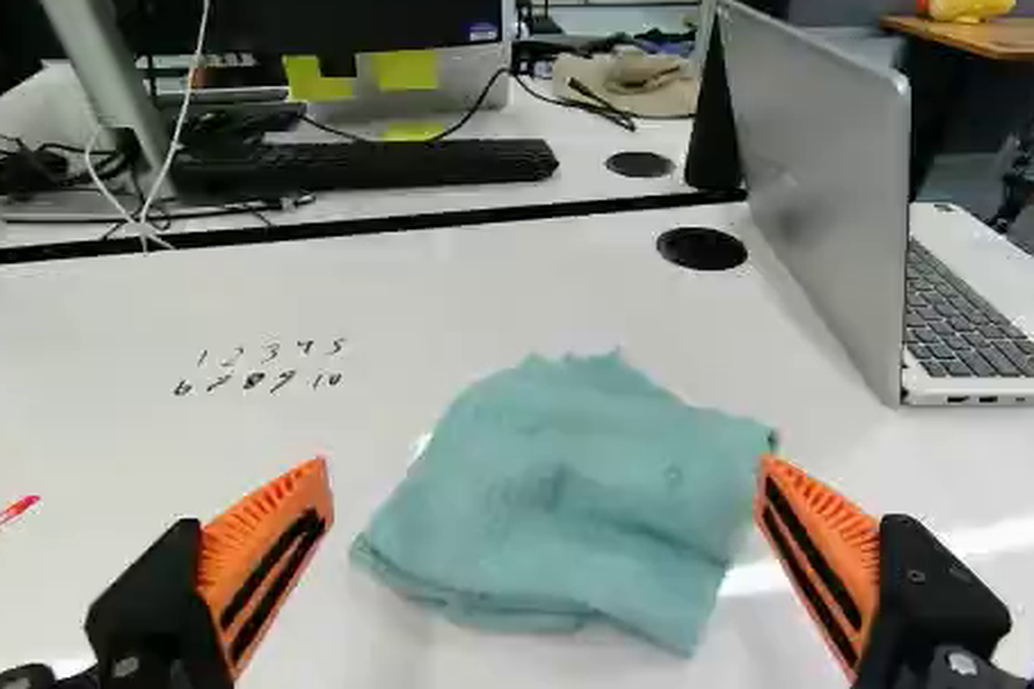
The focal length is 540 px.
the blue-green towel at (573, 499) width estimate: 16.7 centimetres
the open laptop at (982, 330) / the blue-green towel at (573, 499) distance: 36.7 centimetres
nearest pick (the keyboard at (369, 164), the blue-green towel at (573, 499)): the blue-green towel
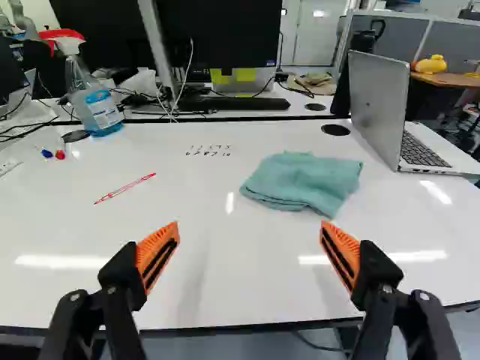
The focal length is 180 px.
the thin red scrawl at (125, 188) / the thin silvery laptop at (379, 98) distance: 56.6 centimetres
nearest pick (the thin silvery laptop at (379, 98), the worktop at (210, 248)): the worktop
